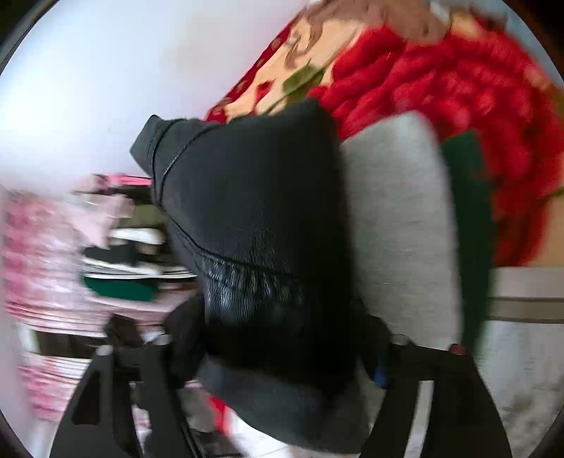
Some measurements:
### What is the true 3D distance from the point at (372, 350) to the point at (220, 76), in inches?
25.4 in

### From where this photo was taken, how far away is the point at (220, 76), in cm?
44.3 cm

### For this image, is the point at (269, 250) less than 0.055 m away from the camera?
Nope

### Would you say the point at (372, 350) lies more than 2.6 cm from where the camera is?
Yep

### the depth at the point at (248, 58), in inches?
15.4 in

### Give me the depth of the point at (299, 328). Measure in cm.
8.2 cm

